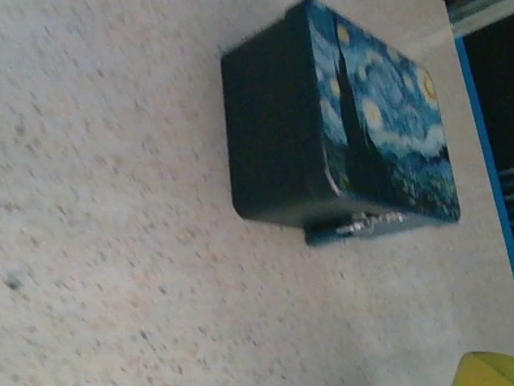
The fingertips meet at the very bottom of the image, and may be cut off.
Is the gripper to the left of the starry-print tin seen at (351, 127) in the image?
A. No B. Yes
B
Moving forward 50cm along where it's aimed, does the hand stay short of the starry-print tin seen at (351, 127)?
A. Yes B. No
B
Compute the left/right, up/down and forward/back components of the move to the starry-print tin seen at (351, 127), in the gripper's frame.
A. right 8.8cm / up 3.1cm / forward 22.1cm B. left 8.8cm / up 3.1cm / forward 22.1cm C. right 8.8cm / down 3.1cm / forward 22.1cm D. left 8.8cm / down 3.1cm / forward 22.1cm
C
